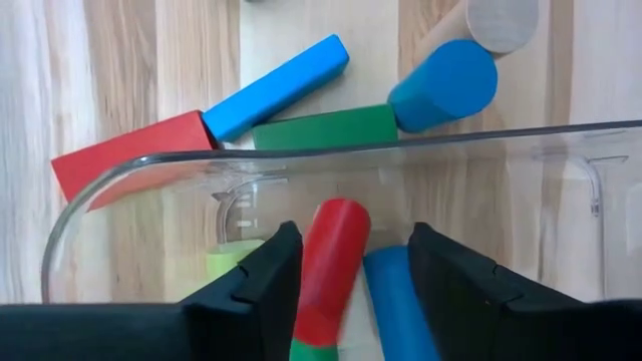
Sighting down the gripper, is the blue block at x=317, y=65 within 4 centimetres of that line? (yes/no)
no
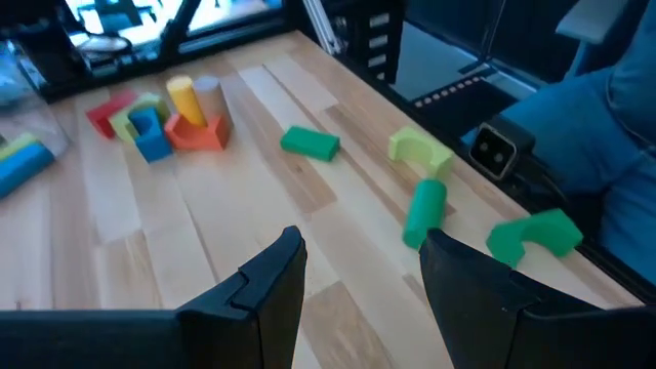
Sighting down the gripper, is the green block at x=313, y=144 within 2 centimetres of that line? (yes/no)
no
